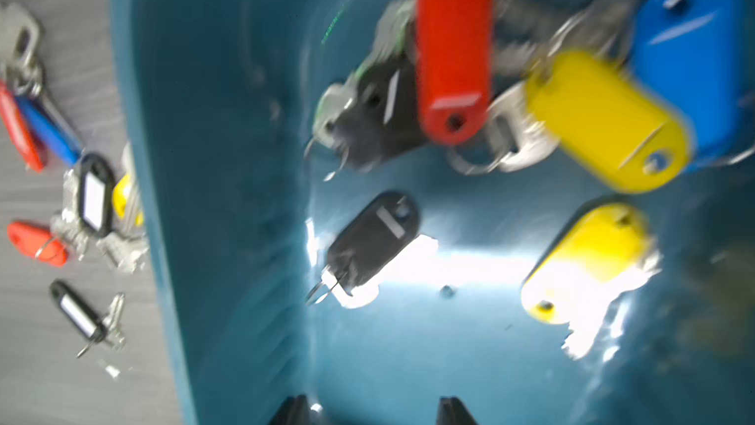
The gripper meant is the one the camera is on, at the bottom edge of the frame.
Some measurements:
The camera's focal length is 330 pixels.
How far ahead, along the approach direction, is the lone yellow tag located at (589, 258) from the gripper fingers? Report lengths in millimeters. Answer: 39 mm
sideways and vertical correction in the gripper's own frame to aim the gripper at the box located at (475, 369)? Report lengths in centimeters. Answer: 4.3 cm to the right, then 3.9 cm down
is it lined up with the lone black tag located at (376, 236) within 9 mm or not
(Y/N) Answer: N
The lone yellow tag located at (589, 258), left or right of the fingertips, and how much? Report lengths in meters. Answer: 0.073 m to the right
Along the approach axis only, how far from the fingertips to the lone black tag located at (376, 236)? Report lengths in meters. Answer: 0.061 m
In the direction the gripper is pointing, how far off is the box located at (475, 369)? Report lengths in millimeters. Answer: 48 mm
